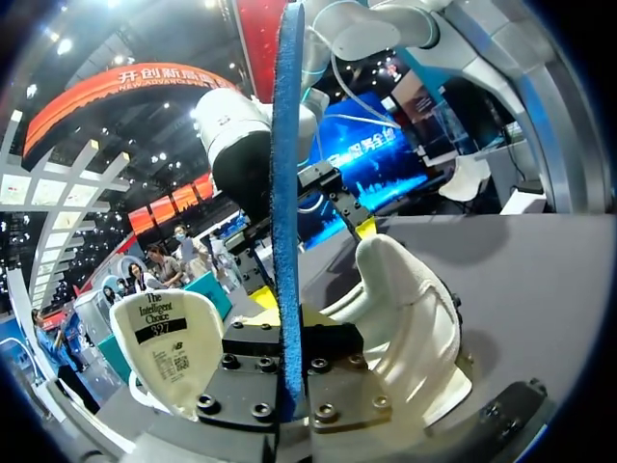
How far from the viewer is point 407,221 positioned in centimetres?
48.5

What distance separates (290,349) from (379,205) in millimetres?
2524

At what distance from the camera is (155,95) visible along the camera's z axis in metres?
2.81

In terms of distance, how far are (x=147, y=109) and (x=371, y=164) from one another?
480.4 centimetres

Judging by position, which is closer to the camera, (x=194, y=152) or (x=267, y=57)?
(x=267, y=57)

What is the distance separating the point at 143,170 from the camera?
4.72m

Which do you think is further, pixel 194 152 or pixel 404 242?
pixel 194 152

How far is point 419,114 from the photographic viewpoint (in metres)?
3.47

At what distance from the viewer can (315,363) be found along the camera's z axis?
2.51 inches

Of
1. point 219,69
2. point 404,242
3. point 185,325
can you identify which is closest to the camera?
point 185,325

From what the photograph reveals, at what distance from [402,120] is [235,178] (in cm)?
525.0

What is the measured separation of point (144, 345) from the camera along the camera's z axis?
81mm

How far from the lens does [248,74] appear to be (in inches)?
160.16

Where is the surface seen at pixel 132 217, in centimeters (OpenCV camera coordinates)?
(-583.9, -45.7, 526.9)

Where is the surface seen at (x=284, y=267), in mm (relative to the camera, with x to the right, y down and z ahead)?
(-5, 11, 63)

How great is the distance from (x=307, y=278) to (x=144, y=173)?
6.92 m

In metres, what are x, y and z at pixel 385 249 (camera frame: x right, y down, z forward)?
(0.045, 0.010, 0.104)

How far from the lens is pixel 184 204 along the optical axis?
599.4 cm

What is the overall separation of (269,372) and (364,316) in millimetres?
83

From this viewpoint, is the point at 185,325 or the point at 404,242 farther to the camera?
the point at 404,242

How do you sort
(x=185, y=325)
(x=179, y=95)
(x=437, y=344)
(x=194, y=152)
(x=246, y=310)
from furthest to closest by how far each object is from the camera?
(x=194, y=152) → (x=179, y=95) → (x=246, y=310) → (x=185, y=325) → (x=437, y=344)

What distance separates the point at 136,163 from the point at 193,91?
9.262 feet

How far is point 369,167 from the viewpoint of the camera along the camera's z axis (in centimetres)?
229.6
